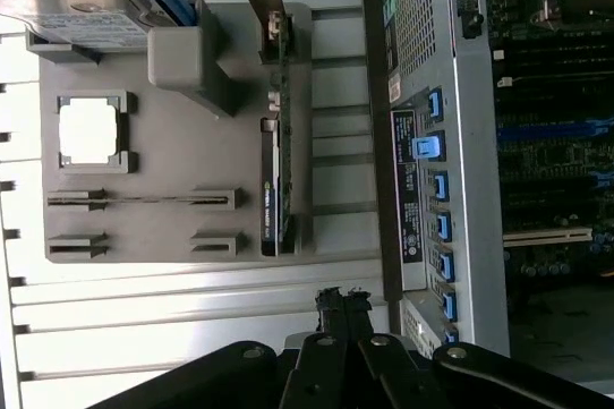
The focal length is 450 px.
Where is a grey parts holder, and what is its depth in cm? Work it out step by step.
Location: (187, 206)
Endpoints: (42, 134), (311, 131)
Size in the image = √((311 − 42)² + (134 − 131)²) = 269 px
Real size ≈ 21.6 cm
Depth = focal length × real size ÷ size in the image = 450 × 21.6 ÷ 269 = 36.1 cm
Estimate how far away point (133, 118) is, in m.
0.357
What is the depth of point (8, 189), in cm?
36.4
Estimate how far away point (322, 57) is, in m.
0.364
